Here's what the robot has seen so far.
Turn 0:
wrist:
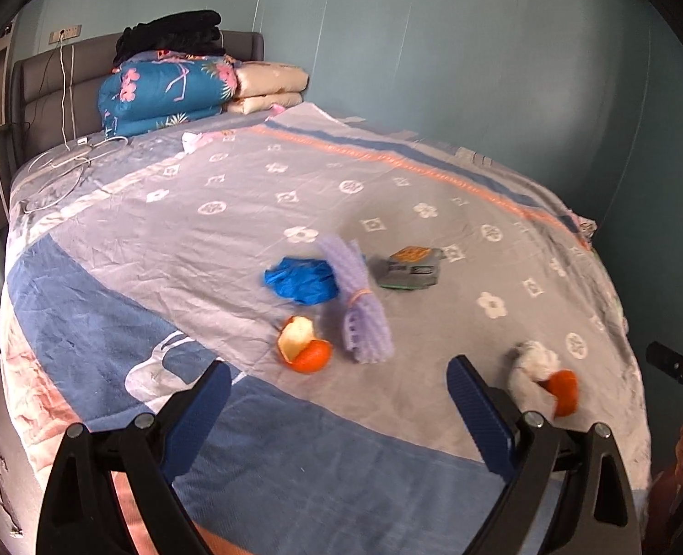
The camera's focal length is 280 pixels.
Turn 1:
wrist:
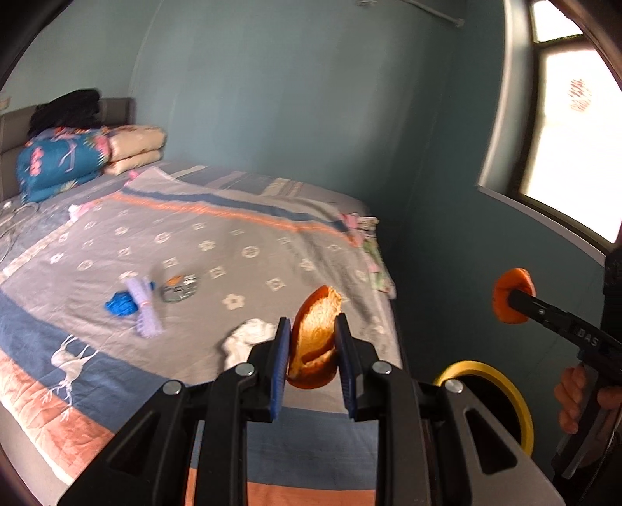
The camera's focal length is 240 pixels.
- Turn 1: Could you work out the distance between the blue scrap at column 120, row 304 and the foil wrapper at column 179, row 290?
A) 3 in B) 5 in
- B
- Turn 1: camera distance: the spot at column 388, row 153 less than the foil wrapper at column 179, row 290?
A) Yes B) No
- B
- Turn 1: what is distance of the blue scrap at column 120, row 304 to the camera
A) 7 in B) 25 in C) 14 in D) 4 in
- C
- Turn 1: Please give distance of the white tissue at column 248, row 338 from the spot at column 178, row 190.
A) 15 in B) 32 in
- B
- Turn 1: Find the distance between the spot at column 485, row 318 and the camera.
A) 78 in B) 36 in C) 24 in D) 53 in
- C
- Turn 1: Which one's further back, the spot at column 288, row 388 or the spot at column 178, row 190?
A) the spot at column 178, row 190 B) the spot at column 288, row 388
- A
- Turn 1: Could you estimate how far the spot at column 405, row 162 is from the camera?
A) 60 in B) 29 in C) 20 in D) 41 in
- A
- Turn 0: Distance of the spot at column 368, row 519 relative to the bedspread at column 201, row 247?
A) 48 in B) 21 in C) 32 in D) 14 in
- D
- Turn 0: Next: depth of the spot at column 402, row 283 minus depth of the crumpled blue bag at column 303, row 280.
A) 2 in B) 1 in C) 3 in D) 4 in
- A
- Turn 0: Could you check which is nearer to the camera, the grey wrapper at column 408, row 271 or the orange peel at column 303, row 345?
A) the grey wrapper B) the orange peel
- B
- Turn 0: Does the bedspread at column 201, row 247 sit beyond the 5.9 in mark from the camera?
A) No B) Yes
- B
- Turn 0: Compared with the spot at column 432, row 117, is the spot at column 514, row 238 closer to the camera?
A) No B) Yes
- B
